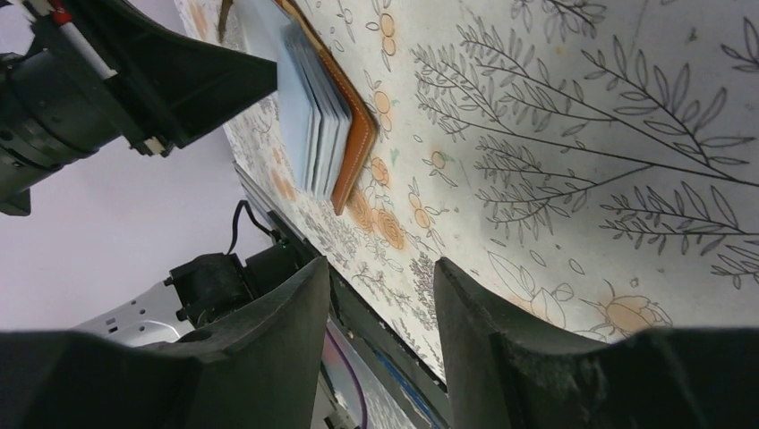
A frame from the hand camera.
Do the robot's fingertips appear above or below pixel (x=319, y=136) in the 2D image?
below

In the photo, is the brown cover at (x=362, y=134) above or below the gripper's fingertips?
above

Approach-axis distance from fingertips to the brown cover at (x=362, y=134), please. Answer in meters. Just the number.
0.083

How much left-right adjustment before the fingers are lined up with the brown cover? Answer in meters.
left: 0.010

